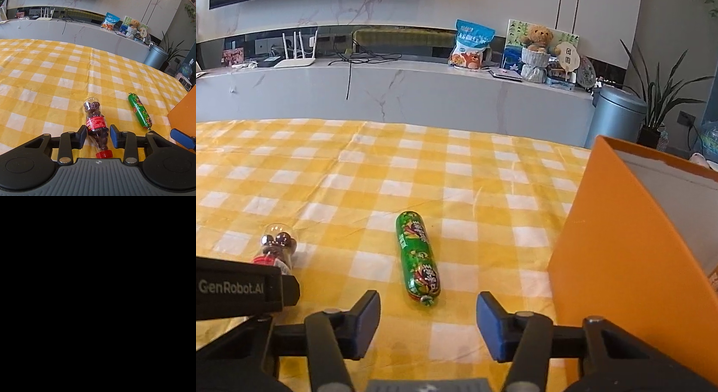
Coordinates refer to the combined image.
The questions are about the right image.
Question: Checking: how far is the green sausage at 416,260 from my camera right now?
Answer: The depth is 0.209 m.

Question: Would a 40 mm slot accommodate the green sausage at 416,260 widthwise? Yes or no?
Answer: Yes.

